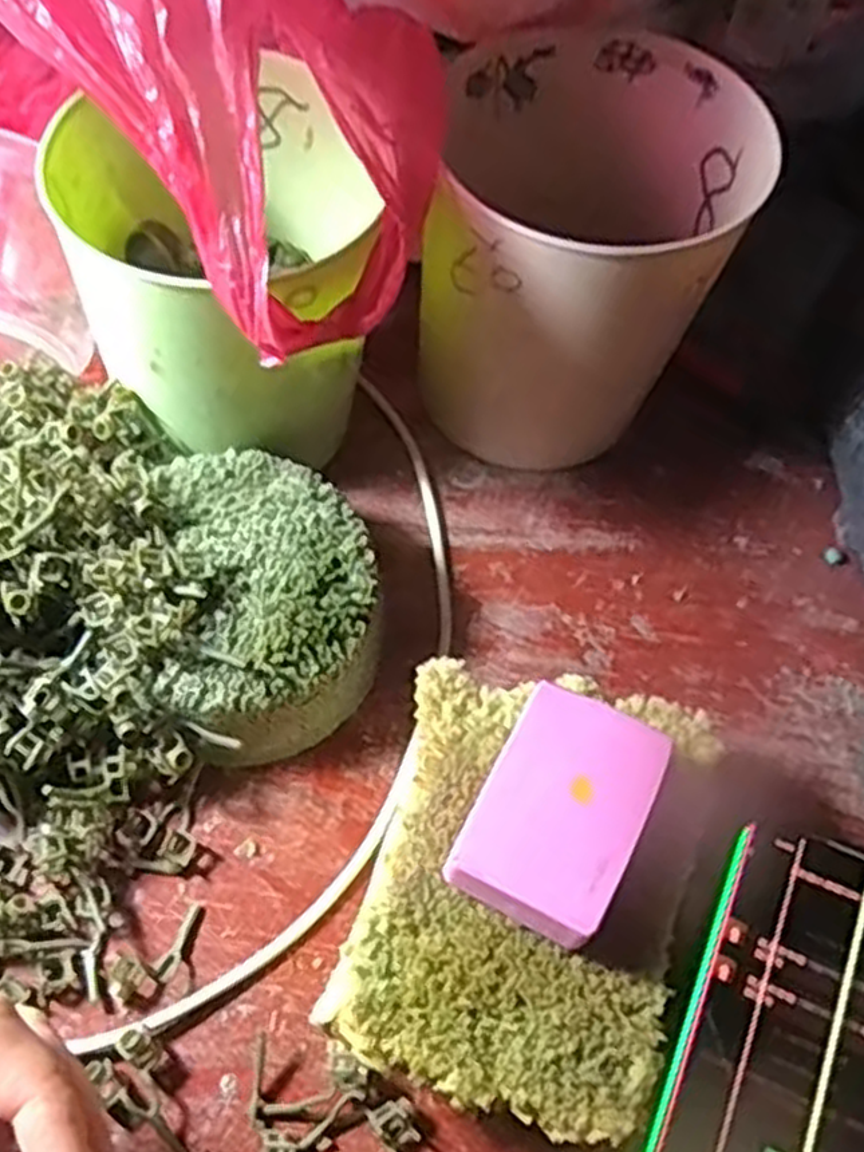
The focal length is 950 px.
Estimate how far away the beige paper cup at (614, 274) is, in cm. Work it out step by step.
Edges: (570, 30), (570, 469)
Real size ≈ 16.7 cm
Size in the image = 469 - 30 = 439 px
Depth = focal length · real size / size in the image = 950 · 16.7 / 439 = 36.1 cm
